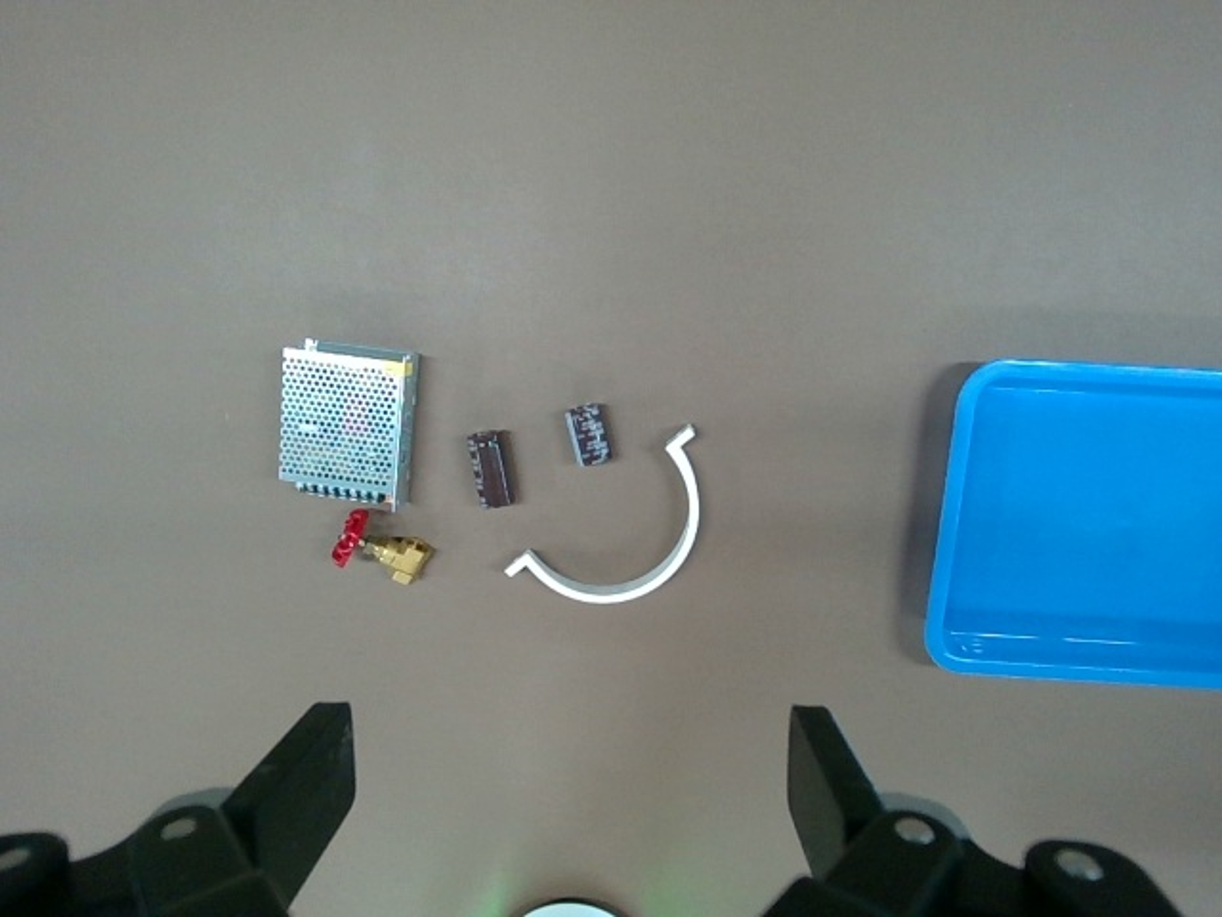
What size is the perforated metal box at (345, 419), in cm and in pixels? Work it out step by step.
Actual size: about 12.3 cm
Edges: (339, 497), (352, 346)
Size in pixels = sqrt((352 - 339)^2 + (497 - 346)^2) = 152 px
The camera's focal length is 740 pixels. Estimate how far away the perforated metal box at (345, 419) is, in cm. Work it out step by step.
Distance from the camera = focal length * actual size / size in pixels = 740 * 12.3 / 152 = 59.9 cm
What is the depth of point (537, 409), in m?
0.624
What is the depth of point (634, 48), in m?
0.567
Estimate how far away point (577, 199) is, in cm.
59.0
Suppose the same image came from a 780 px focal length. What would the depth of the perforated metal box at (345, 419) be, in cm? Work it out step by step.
Distance from the camera = focal length * actual size / size in pixels = 780 * 12.3 / 152 = 63.1 cm
